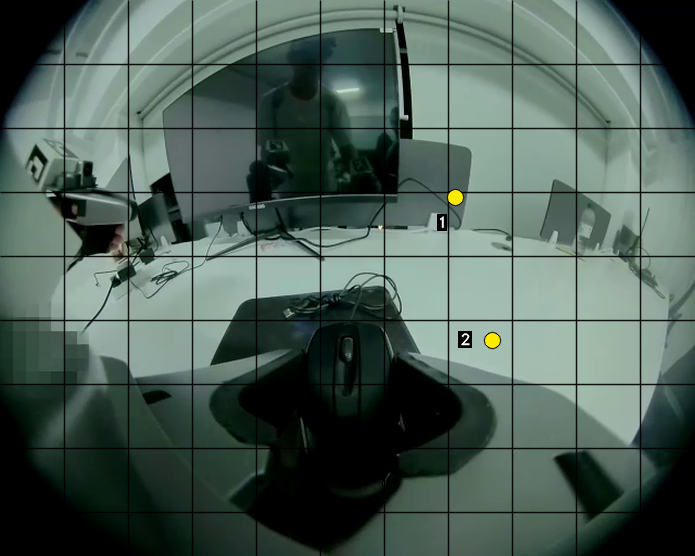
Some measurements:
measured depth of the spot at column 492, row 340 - 14.5 cm.
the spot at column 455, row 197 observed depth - 39.7 cm.
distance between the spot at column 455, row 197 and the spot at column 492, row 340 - 41.4 cm.
